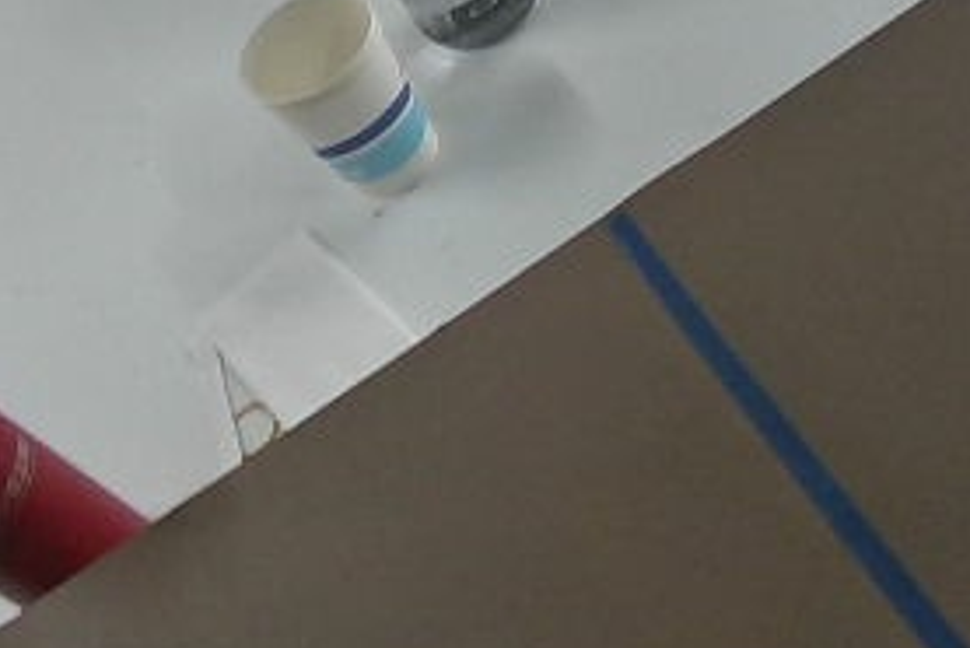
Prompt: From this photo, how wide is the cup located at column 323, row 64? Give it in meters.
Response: Approx. 0.058 meters

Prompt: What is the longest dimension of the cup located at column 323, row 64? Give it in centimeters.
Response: Approx. 10.4 centimeters

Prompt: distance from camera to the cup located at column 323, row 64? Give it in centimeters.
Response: Approx. 75.3 centimeters

